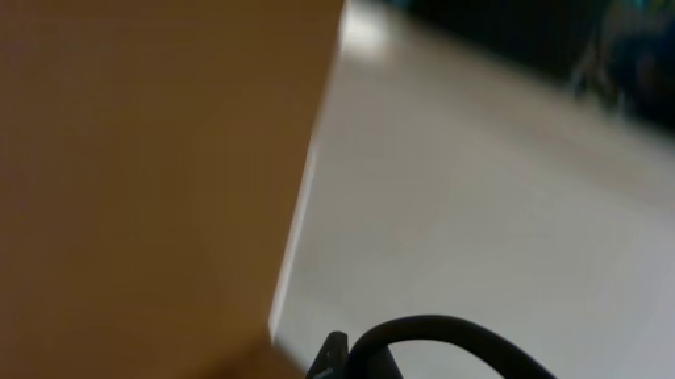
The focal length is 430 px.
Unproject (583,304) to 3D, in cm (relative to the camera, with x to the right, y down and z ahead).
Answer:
(17.9, 8.4, 29.6)

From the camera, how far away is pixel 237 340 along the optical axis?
0.496m

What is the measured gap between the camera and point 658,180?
0.845 ft

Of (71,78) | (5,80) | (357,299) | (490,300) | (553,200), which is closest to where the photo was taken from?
(5,80)

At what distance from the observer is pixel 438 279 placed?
1.209ft

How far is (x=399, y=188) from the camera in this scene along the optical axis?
1.229 ft

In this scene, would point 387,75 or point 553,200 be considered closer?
point 553,200

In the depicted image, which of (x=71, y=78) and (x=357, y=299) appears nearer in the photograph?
(x=71, y=78)

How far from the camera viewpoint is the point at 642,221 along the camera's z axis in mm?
264

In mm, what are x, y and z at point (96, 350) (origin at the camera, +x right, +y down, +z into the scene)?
(-191, 128, 346)

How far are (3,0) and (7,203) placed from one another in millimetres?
106

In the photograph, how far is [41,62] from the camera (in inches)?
8.82

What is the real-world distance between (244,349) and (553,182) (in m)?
0.401

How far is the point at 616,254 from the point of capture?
0.277 meters

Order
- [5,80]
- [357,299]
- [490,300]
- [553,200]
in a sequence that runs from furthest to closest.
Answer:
[357,299], [490,300], [553,200], [5,80]

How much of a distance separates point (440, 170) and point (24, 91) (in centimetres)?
27.2

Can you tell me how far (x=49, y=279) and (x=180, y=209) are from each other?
96 millimetres

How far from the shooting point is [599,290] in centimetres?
28.7

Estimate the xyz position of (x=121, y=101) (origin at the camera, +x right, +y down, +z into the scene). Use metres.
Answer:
(-0.129, -0.052, 0.265)

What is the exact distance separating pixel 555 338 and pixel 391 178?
18.5 cm

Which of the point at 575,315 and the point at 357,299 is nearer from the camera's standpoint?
the point at 575,315

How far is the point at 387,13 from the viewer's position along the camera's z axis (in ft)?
1.239

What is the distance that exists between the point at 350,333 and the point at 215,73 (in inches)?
11.61
